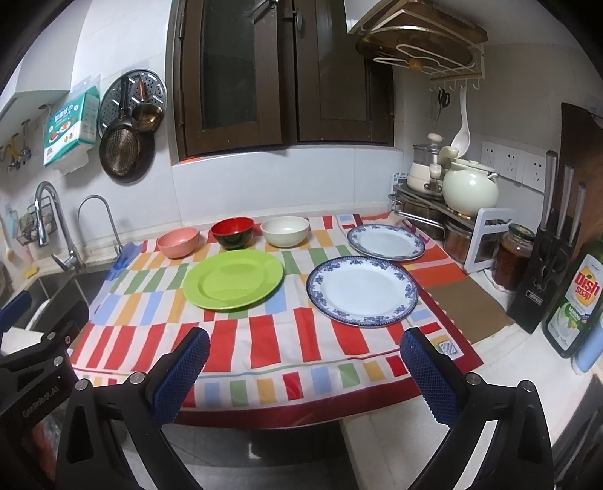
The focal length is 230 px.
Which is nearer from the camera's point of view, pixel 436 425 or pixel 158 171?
pixel 436 425

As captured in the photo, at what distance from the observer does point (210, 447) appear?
0.673ft

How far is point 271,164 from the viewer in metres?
0.62

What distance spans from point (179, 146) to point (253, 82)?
0.30 metres

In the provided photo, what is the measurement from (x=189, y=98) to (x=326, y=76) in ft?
1.41

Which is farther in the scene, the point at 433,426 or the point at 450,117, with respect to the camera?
the point at 450,117

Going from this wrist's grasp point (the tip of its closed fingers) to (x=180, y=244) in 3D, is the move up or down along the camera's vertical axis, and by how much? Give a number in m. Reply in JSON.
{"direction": "up", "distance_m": 0.074}

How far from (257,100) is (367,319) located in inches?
23.04

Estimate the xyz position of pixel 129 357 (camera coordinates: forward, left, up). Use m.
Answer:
(0.272, 0.285, -0.160)

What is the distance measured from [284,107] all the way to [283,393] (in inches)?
26.41

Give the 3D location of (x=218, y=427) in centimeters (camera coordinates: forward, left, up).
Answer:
(20.9, 10.3, -19.9)

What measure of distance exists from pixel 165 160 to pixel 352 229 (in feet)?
1.93

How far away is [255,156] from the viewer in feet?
1.98

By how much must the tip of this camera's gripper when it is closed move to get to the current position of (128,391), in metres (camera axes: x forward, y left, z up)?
(-0.077, 0.061, -0.008)

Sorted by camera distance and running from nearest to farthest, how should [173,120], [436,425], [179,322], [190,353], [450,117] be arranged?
[190,353] → [436,425] → [179,322] → [450,117] → [173,120]

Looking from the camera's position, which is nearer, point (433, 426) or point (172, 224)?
point (433, 426)

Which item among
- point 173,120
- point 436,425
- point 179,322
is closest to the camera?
point 436,425

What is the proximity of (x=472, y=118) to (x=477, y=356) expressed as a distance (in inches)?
23.16

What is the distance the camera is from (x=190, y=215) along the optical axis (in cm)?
65.1

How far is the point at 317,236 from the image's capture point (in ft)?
2.05

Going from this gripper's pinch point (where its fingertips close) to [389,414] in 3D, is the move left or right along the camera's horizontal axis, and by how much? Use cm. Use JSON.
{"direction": "right", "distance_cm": 9.8}

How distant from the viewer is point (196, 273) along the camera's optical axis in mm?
463

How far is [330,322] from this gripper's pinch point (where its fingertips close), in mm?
237

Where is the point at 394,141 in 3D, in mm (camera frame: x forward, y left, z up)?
(690, -312, 411)

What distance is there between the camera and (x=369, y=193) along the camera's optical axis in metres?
0.72

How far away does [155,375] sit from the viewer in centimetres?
6.4

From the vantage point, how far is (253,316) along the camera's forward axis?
14.61 inches
